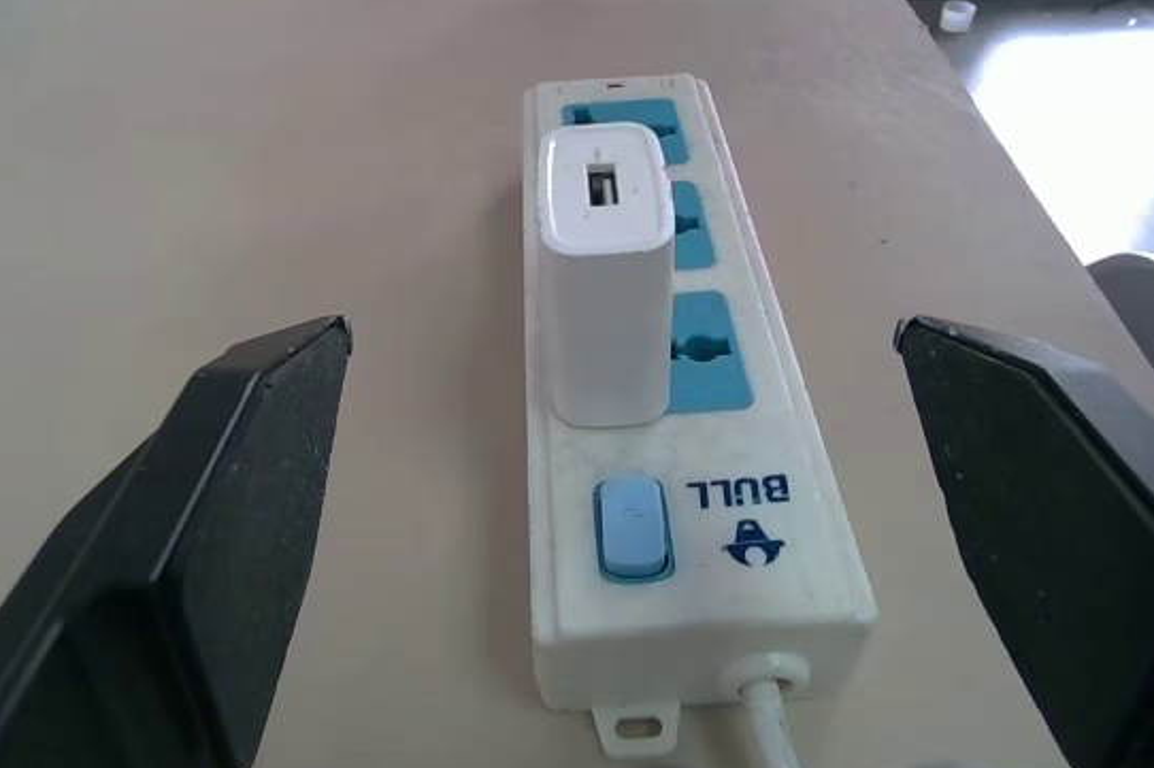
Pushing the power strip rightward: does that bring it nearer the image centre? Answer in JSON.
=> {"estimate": "no"}
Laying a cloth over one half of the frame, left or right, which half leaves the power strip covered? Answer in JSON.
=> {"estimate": "right"}
